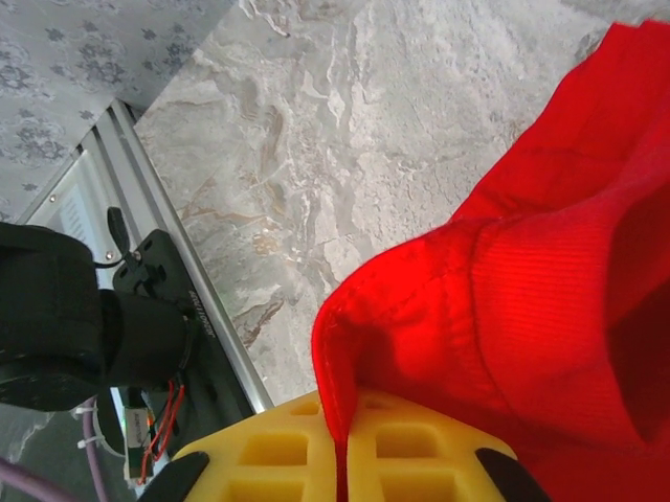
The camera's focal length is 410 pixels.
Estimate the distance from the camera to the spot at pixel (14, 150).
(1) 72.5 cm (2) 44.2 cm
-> 2
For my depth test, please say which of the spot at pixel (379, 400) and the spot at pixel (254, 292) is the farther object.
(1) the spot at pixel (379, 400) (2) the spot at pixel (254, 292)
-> 2
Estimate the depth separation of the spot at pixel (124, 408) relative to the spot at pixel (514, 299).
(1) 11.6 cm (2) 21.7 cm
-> 2
